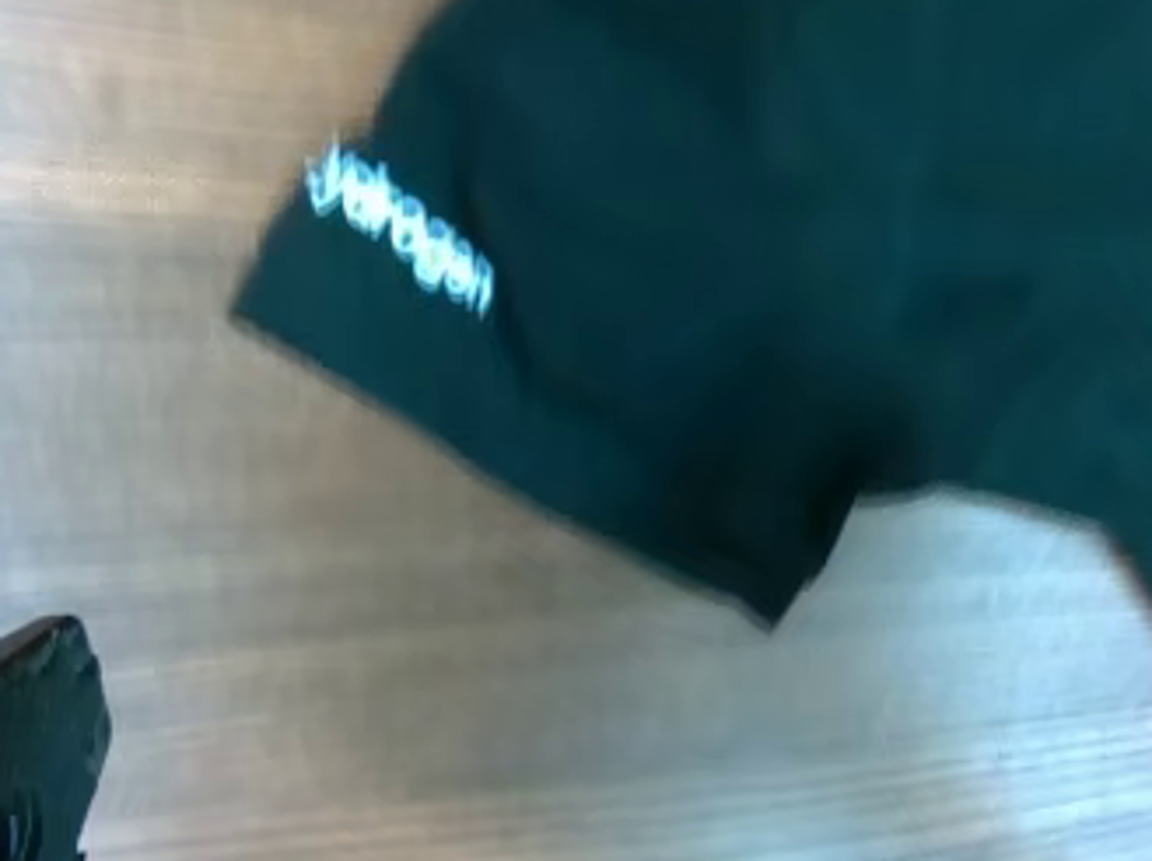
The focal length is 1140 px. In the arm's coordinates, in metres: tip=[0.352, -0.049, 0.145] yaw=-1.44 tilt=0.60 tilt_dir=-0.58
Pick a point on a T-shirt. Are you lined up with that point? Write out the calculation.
T-shirt: at (1020, 134)
Spot straight below the gripper: (346, 416)
Gap right in the picture ≈ 0.182 m
Gap up in the picture ≈ 0.070 m
Picture right, in the arm's axes = (cos(yaw), sin(yaw)) = (cos(-1.44), sin(-1.44)) = (0.130, -0.991)
Picture up, in the arm's axes = (-sin(yaw), cos(yaw)) = (0.991, 0.130)
Move = gap right × picture right + gap up × picture up = 0.182 × (0.130, -0.991) + 0.070 × (0.991, 0.130) = (0.093, -0.171) m
Target = tip + move = (0.352, -0.049) + (0.093, -0.171) = (0.445, -0.220) m
Distance to move = √(0.093² + (-0.171)²) = 0.195 m
Lined up (within 0.02 m)? 0.195 ≥ 0.02, so no
